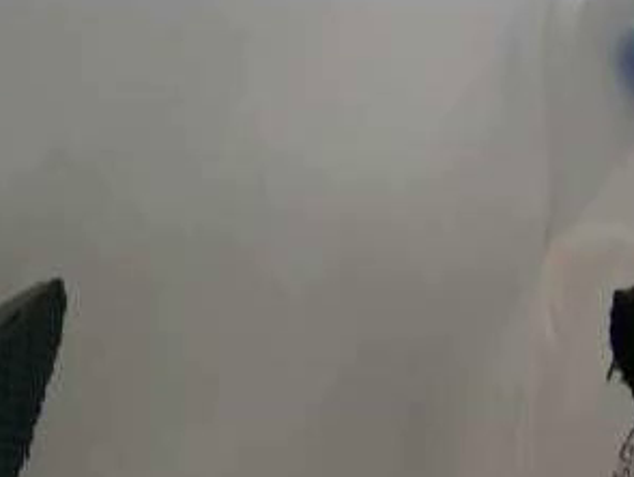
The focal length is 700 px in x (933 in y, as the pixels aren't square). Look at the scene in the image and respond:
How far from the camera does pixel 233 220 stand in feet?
1.629

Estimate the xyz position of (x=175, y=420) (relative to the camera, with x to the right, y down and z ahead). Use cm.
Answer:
(-11.0, 10.5, 52.5)

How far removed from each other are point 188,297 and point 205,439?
0.087 m

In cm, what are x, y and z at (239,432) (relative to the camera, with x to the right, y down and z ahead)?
(-6.1, 11.3, 53.0)

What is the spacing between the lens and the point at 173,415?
1.720 feet

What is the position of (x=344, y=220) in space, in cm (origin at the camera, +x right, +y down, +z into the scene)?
(1.8, -0.9, 50.1)

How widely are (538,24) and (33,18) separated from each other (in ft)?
1.103

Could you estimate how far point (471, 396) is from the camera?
0.533 m

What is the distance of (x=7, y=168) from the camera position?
1.580ft

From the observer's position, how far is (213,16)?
0.469 m

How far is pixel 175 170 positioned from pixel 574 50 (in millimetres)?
279

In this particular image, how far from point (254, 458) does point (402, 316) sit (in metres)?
0.141

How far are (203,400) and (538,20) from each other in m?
0.311

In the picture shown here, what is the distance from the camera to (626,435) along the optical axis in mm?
546

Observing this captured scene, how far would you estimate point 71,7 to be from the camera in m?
0.463

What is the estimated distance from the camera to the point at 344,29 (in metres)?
0.475

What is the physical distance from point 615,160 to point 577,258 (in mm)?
58

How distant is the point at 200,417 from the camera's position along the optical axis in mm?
525
